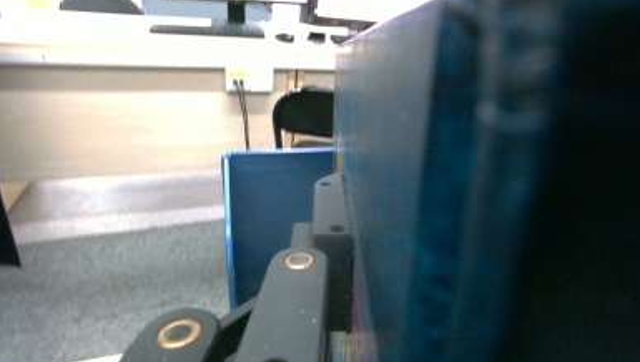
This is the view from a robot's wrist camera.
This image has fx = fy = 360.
Is the spot at pixel [143, 210] nearer the camera than the spot at pixel [35, 22], or is it the reverse?
Answer: the spot at pixel [35, 22]
How far does the camera sit from the spot at pixel [203, 220]? A rough figure will do.
Answer: approximately 1.7 m
Depth reading at the spot at pixel [221, 276]? A rough figure will do.
Answer: approximately 1.4 m
Is the spot at pixel [78, 334] farther from the camera than the spot at pixel [93, 231], or is it the other way around?
Answer: the spot at pixel [93, 231]
How far into the scene is the spot at pixel [102, 123], counting from the camera? A rough figure will do.
Answer: approximately 1.3 m
